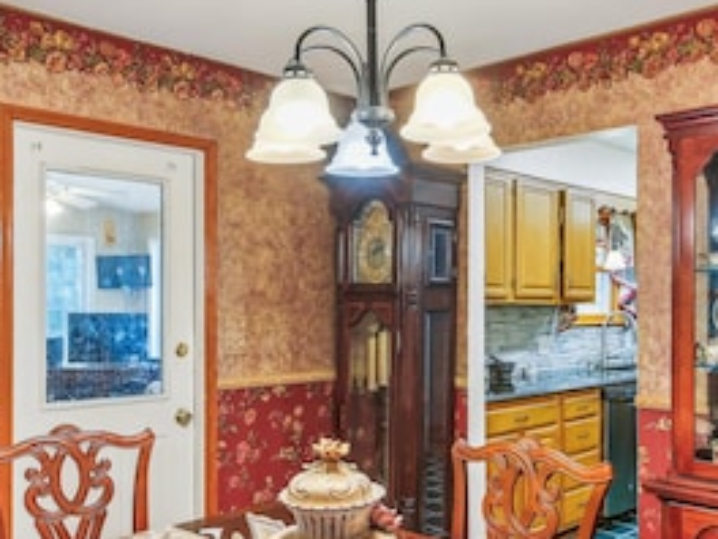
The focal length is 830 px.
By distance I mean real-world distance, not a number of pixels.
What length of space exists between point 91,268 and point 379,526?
2146mm

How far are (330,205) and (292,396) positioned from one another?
93cm

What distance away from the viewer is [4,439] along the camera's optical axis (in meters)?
2.90

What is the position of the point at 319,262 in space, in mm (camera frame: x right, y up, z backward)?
(-185, 20, -3962)

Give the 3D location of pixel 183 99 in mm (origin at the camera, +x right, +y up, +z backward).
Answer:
(-727, 693, -3540)

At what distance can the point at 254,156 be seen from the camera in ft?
5.97

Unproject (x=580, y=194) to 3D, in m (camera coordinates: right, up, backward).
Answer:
(1.33, 0.43, -4.98)

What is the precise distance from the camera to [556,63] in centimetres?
348

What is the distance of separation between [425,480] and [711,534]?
146 cm

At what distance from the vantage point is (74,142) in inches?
127

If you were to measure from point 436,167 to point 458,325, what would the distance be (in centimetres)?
71

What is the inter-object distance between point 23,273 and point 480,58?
2.00m

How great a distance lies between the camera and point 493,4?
9.67 feet

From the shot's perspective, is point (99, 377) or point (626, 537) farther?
point (626, 537)

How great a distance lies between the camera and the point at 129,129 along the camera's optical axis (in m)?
3.36

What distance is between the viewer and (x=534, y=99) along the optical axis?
3.56 metres

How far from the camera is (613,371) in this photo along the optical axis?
5600mm

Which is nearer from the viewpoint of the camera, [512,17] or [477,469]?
[512,17]

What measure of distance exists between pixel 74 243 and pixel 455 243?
164 cm

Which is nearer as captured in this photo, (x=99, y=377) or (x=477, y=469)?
(x=99, y=377)

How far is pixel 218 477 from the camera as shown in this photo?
352 centimetres
